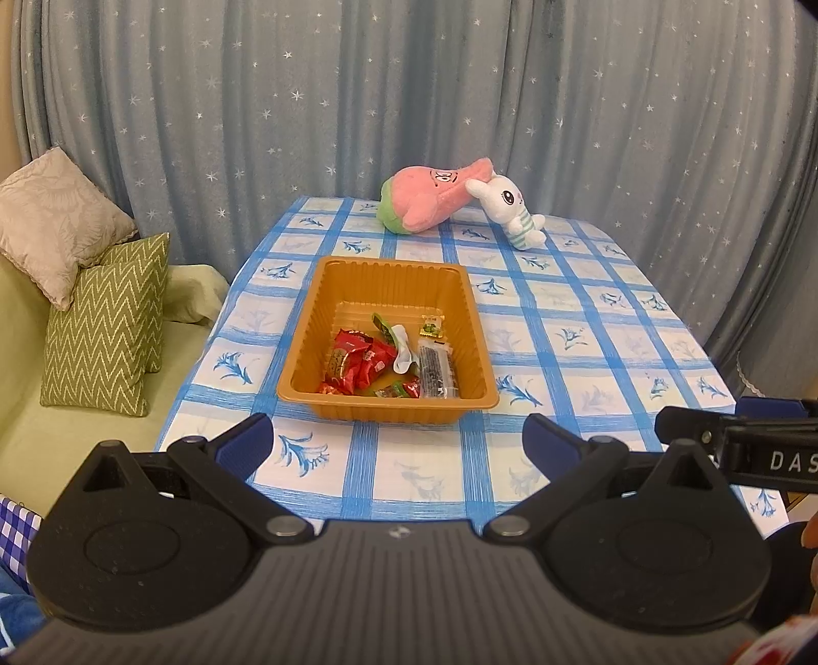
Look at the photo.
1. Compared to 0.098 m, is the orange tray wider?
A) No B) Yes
B
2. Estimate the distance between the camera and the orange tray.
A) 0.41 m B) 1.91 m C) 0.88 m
A
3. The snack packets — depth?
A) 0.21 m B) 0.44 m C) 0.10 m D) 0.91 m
B
